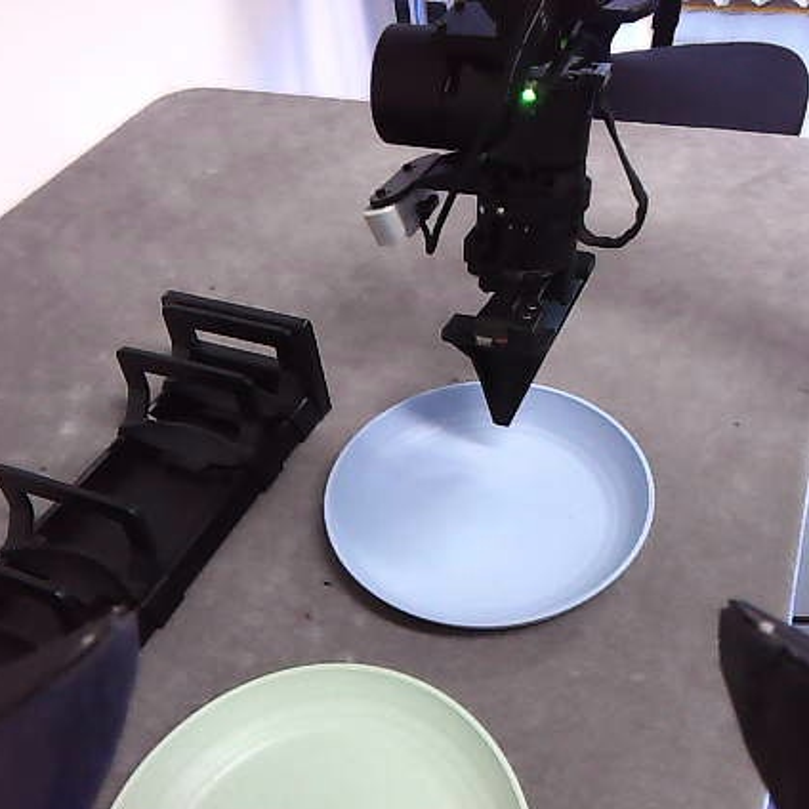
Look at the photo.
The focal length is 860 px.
- Please say if the blue plate at (474, 523) is on the left or right of the tool.
= right
- L/R offset to the pale green plate at (329, 790) from the tips in mm? A rough figure will do. Count right as positive.
= -50
